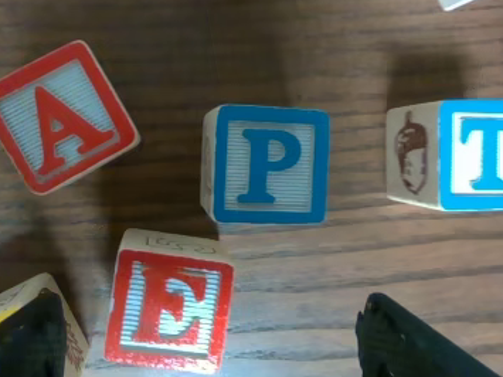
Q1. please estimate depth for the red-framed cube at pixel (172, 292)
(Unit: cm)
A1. about 11.5 centimetres

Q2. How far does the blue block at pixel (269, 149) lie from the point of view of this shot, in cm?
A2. about 11.8 centimetres

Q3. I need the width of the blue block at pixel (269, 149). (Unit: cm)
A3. about 3.2 centimetres

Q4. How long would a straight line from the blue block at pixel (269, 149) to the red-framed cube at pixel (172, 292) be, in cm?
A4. about 4.4 centimetres

